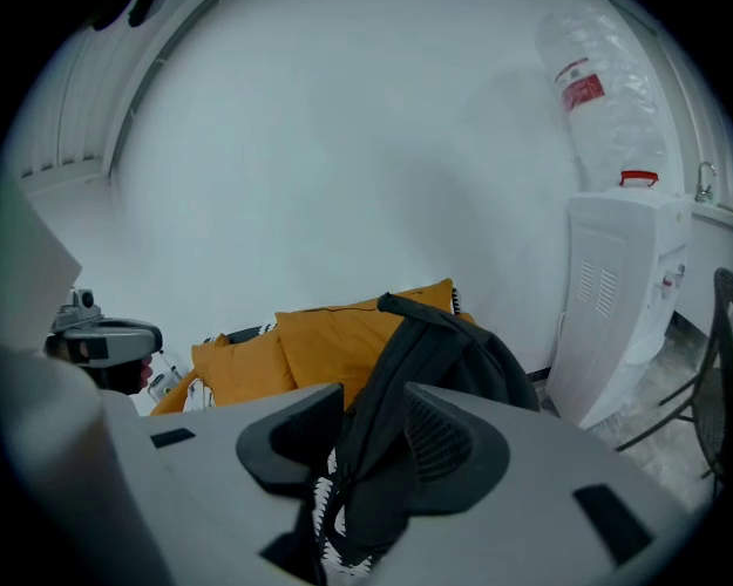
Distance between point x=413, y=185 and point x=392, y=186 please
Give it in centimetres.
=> About 6.2 centimetres apart.
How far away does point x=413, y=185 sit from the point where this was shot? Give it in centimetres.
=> Around 46.3 centimetres.
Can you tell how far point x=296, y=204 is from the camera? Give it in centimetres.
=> Around 55.8 centimetres.
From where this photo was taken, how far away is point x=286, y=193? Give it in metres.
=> Depth: 0.547 metres.
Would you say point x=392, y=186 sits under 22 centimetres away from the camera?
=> No
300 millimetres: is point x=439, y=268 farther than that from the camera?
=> Yes
